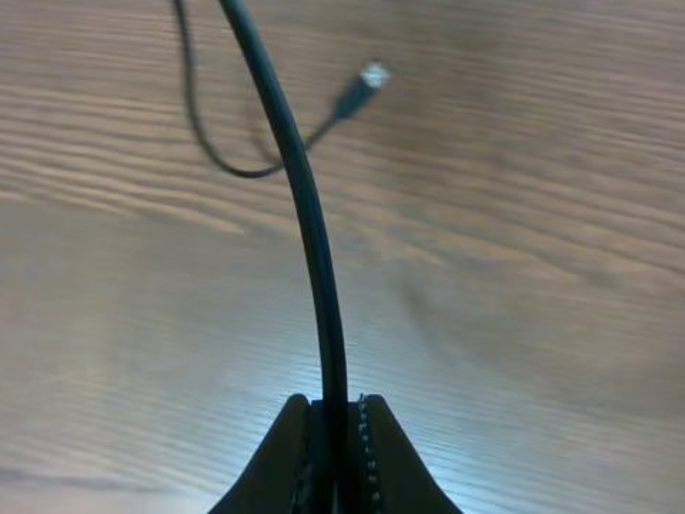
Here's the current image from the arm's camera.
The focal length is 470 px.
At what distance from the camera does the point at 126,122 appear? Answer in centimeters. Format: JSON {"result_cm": 32.5}
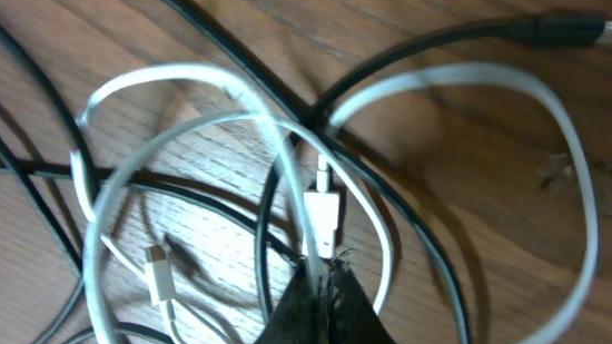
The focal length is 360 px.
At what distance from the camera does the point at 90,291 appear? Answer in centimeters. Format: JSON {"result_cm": 17.4}
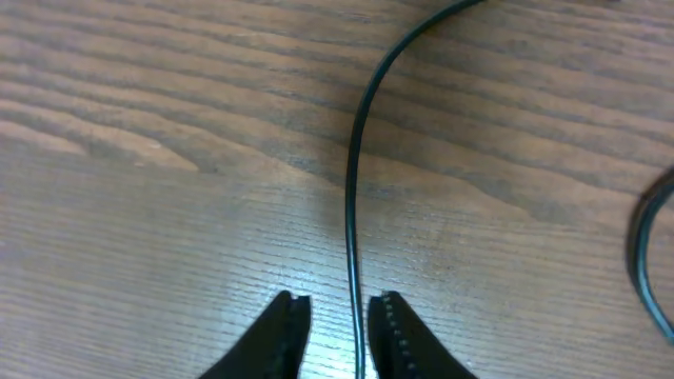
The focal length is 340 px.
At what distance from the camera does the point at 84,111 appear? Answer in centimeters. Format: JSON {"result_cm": 17.5}
